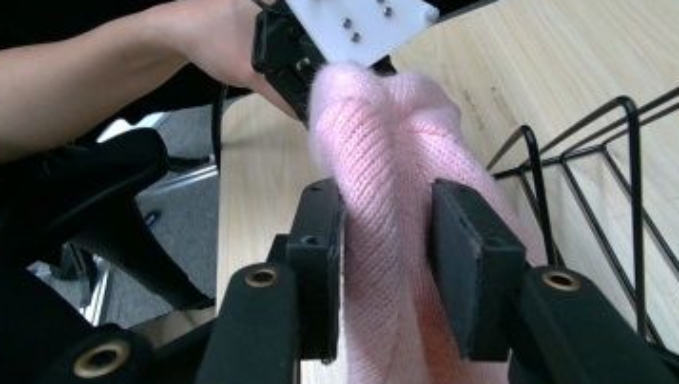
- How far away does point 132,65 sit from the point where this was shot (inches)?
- 12.3in
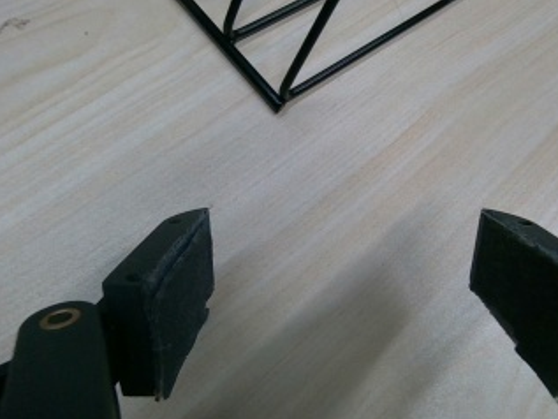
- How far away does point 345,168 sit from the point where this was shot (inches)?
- 5.3in
